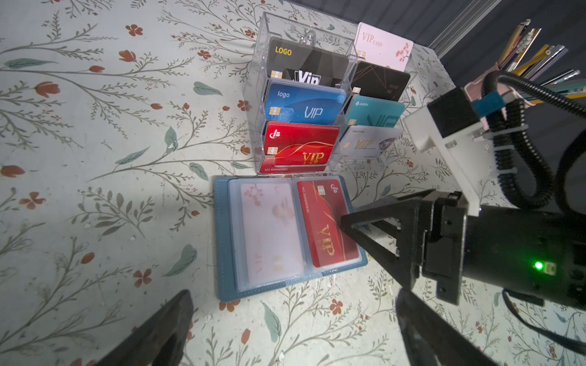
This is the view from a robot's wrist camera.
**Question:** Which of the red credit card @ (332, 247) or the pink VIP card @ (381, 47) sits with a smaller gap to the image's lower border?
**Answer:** The red credit card.

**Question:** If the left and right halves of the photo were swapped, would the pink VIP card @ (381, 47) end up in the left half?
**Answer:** Yes.

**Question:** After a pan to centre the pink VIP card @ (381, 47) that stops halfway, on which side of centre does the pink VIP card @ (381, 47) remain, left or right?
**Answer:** Right.

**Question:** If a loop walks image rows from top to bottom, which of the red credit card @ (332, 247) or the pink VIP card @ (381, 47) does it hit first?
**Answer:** The pink VIP card.

